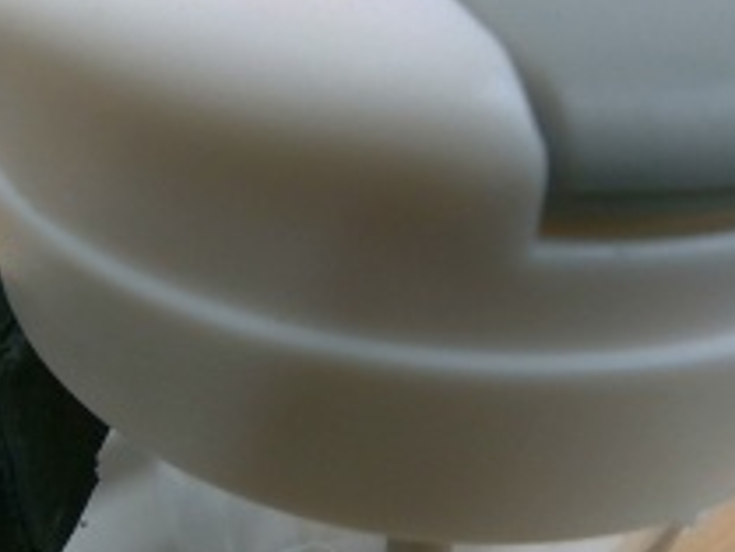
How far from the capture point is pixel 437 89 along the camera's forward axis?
42 millimetres

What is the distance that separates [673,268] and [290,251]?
0.076 ft

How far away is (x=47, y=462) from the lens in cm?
8.0

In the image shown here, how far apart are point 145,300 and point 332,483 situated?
0.018 m

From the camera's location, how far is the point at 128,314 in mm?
53

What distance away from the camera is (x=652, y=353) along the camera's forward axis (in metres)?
0.049

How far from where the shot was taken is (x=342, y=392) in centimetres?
5.0

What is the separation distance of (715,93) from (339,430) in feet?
0.103

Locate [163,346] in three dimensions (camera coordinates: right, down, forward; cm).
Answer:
(-1.4, 0.5, 5.3)

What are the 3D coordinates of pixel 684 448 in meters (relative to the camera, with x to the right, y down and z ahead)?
(0.022, 0.012, 0.054)

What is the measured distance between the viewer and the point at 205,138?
0.044 m

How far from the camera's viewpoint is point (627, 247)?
4.5 cm

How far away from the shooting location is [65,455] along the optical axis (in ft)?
0.274

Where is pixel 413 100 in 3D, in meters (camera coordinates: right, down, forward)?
(0.003, -0.010, 0.042)

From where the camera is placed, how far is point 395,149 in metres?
0.042

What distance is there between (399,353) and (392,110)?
0.015m
